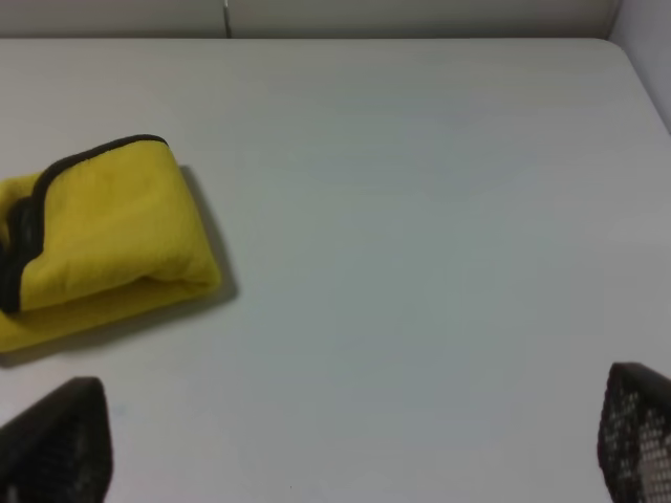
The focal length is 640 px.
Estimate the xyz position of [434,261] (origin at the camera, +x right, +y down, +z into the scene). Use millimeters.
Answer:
(72, 7, 478)

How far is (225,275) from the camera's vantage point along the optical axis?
0.462m

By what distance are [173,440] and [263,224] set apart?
0.178 m

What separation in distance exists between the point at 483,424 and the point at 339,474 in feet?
0.312

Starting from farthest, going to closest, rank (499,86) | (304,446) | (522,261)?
(499,86), (522,261), (304,446)

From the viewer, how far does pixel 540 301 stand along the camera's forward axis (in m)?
0.459

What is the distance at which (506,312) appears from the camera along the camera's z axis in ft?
1.483

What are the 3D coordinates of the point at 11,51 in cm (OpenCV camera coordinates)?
(-31.3, -19.2, 61.7)

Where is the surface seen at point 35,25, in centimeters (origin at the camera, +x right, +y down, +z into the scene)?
(-29.1, -21.8, 62.1)

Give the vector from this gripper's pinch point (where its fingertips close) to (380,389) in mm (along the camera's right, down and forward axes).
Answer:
(25, 58, 290)

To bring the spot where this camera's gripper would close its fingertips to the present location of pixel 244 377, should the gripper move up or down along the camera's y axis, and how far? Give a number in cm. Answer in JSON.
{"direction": "down", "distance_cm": 5.1}

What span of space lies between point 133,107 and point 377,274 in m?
0.278

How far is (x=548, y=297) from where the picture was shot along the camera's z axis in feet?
1.516

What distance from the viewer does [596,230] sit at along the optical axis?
506 mm

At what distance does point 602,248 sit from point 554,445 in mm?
173

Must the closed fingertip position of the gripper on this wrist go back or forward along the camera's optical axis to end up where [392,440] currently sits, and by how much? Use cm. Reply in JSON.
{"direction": "forward", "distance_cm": 26.9}

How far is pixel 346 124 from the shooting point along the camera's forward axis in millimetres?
574

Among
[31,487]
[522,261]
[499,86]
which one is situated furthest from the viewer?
[499,86]

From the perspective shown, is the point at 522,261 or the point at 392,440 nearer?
the point at 392,440

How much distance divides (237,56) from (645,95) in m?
0.396

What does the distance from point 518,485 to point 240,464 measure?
0.532ft

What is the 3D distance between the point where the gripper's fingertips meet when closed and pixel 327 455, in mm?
277

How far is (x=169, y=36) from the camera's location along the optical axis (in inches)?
25.29

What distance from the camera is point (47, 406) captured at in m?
0.104

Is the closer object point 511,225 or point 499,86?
point 511,225

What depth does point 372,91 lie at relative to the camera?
60.5 cm
